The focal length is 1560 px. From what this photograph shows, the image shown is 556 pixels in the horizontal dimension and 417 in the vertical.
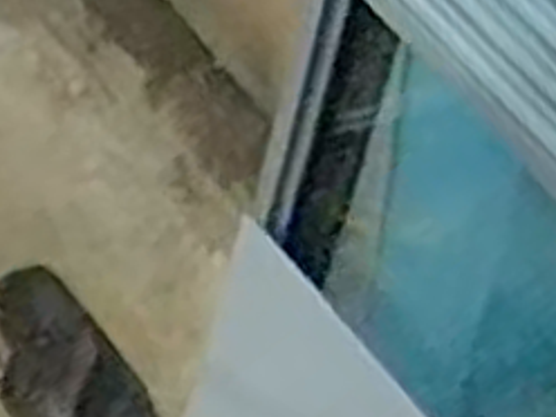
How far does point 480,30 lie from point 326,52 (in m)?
0.12

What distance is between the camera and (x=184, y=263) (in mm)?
1767

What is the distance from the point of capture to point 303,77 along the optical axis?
91.4 cm

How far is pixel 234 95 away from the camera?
6.157 ft

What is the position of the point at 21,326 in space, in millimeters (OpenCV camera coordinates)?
(-267, 122, 1628)

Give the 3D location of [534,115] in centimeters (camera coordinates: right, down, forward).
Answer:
(12.9, -4.7, 77.8)

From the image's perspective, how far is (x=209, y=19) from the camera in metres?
1.81

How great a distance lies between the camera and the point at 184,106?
6.120 feet

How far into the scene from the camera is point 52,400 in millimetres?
1596

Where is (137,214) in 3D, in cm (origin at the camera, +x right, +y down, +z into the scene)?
(-16.0, 0.6, 178.3)

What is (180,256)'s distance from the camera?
5.798 ft

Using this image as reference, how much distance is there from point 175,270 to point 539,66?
3.325 feet

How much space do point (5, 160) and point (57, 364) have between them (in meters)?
0.31

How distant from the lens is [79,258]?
1.73 m

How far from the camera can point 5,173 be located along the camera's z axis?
5.927 feet

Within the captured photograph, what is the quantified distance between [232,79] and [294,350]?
0.86 meters

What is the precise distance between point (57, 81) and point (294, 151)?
0.94 m
